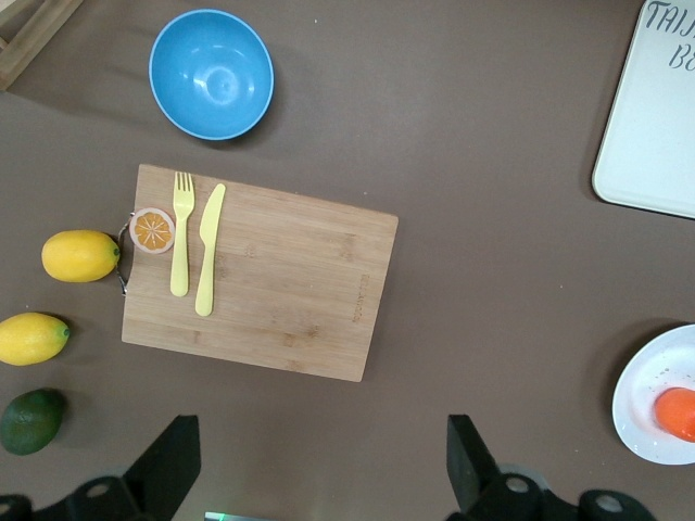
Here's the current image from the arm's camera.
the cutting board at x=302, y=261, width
0.323 m

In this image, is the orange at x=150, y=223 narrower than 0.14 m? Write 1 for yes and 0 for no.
1

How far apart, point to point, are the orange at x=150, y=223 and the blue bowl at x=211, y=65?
0.204 m

